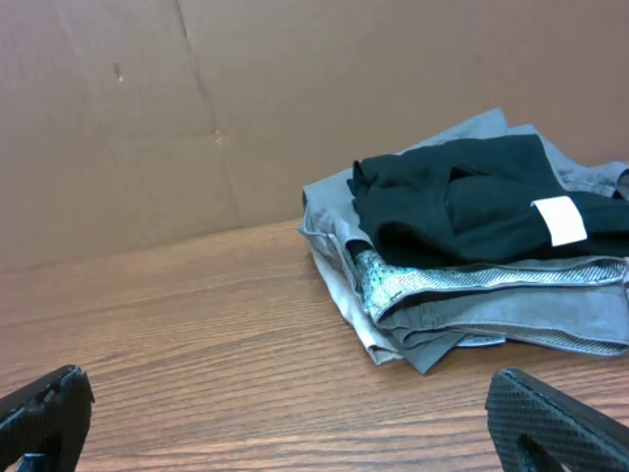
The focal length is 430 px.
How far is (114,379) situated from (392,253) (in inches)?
10.99

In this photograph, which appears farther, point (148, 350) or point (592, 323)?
point (148, 350)

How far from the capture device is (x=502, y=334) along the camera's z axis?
320 mm

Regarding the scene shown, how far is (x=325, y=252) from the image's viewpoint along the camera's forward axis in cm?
39.6

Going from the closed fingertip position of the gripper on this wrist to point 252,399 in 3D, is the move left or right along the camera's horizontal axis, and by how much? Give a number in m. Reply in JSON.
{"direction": "left", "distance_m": 0.044}

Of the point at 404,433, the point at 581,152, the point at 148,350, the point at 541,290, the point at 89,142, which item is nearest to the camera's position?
the point at 404,433

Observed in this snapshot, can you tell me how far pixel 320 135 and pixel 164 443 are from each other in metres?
0.426

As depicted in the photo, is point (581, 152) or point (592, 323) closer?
point (592, 323)

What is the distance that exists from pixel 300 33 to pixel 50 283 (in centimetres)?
49.2

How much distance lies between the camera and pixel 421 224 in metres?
0.304

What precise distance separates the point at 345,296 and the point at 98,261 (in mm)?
422

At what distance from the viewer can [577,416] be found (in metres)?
0.072

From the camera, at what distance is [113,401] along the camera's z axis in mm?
359

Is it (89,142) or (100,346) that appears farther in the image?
(89,142)

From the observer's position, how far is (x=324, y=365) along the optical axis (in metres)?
0.358

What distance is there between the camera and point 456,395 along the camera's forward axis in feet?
1.019

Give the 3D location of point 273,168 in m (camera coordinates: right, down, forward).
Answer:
(-0.060, -0.097, 0.609)

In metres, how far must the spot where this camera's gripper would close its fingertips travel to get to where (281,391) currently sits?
0.262

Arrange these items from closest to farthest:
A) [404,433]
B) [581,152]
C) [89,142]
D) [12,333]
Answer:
[404,433] < [12,333] < [89,142] < [581,152]

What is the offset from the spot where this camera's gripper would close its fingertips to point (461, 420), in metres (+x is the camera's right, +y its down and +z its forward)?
(0.105, 0.089, 0.197)

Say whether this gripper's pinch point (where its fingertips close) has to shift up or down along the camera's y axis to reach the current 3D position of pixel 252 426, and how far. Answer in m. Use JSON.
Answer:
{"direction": "down", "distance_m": 0.107}

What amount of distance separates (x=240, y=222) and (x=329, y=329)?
296 mm

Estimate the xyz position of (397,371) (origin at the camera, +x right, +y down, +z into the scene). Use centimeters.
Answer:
(6.5, 10.7, 34.0)

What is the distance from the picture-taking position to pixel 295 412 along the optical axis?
320 millimetres

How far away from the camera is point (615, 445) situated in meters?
0.063

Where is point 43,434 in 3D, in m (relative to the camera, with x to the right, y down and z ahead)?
(-0.050, 0.037, 0.075)

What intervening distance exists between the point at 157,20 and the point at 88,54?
0.101 meters
